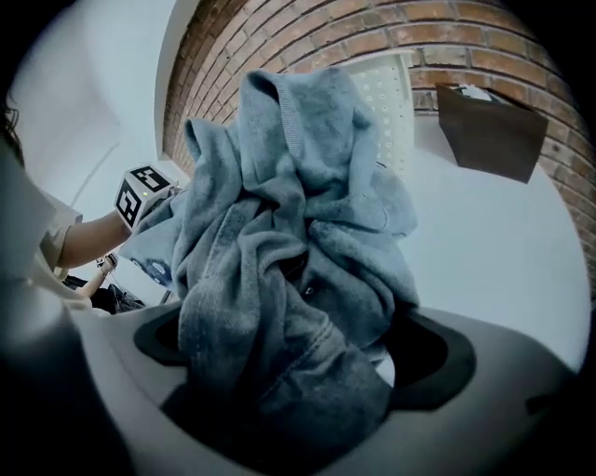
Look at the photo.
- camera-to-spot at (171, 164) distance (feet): 5
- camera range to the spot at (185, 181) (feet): 6
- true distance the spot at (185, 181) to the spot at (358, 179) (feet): 8
